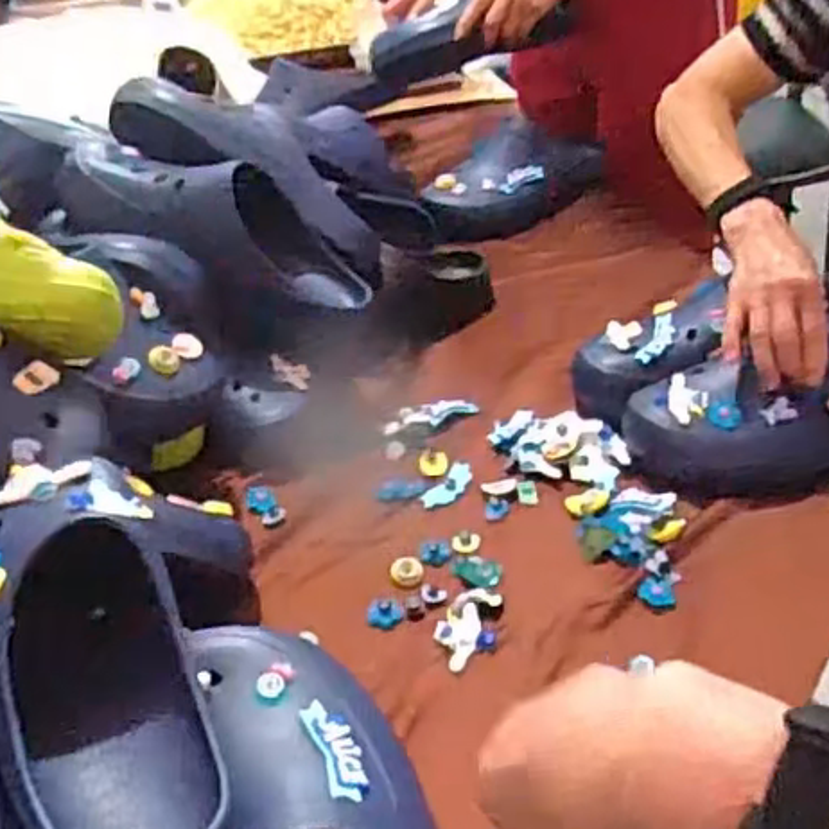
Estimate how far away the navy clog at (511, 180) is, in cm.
128.9
